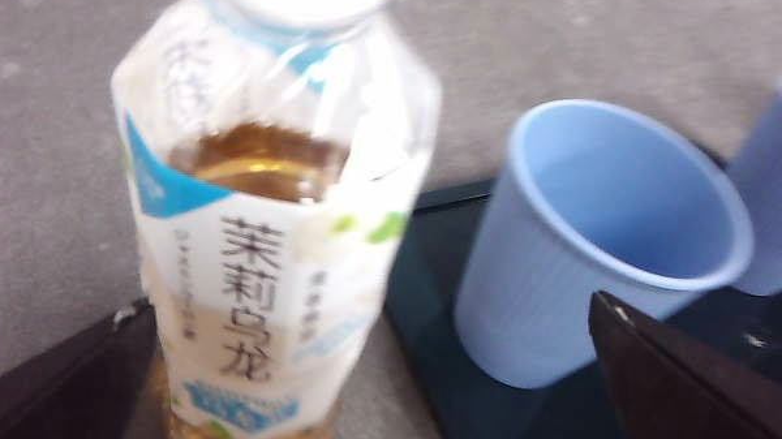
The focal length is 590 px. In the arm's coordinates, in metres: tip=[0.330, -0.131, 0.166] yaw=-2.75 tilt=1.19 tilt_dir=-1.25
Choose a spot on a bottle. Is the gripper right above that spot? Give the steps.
Bottle: at (276, 104)
Where the gripper would land: (379, 312)
Gap right in the picture ≈ -0.024 m
Gap up in the picture ≈ 0.014 m
Picture right, in the arm's axes = (cos(yaw), sin(yaw)) = (cos(-2.75), sin(-2.75)) = (-0.924, -0.382)
Picture up, in the arm's axes = (-sin(yaw), cos(yaw)) = (0.382, -0.924)
Move = gap right × picture right + gap up × picture up = -0.024 × (-0.924, -0.382) + 0.014 × (0.382, -0.924) = (0.028, -0.004) m
Goal = tip + move = (0.330, -0.131) + (0.028, -0.004) = (0.358, -0.135) m
Distance to move = √(0.028² + (-0.004)²) = 0.028 m
Lined up (within 0.02 m)? 0.028 ≥ 0.02, so no
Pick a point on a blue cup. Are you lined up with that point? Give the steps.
Blue cup: at (606, 202)
Where the gripper would land: (379, 312)
Gap right in the picture ≈ 0.110 m
Gap up in the picture ≈ 0.106 m
Picture right, in the arm's axes = (cos(yaw), sin(yaw)) = (cos(-2.75), sin(-2.75)) = (-0.924, -0.382)
Picture up, in the arm's axes = (-sin(yaw), cos(yaw)) = (0.382, -0.924)
Move = gap right × picture right + gap up × picture up = 0.110 × (-0.924, -0.382) + 0.106 × (0.382, -0.924) = (-0.061, -0.140) m
Goal = tip + move = (0.330, -0.131) + (-0.061, -0.140) = (0.269, -0.271) m
Distance to move = √((-0.061)² + (-0.140)²) = 0.153 m
Lined up (within 0.02 m)? 0.153 ≥ 0.02, so no
